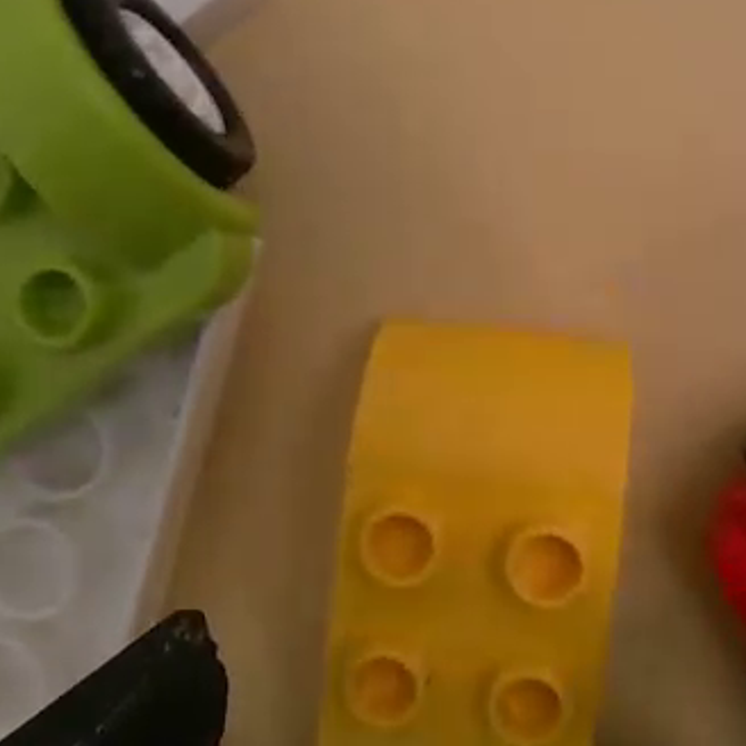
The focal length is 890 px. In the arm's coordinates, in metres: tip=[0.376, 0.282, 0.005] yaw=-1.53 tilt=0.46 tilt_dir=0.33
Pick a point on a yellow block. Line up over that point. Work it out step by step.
Yellow block: at (487, 451)
Going straight down, the gripper lands at: (489, 646)
Error right in the picture ≈ 0.000 m
Error up in the picture ≈ 0.022 m
Picture right, in the arm's axes = (cos(yaw), sin(yaw)) = (cos(-1.53), sin(-1.53)) = (0.041, -0.999)
Picture up, in the arm's axes = (-sin(yaw), cos(yaw)) = (0.999, 0.041)
Move = error right · picture right + error up · picture up = 0.000 · (0.041, -0.999) + 0.022 · (0.999, 0.041) = (0.022, 0.001) m
Target = tip + move = (0.376, 0.282) + (0.022, 0.001) = (0.398, 0.283) m
Distance to move = √(0.022² + 0.001²) = 0.022 m
Lined up to begin with (within 0.02 m)? 0.022 ≥ 0.02, so no
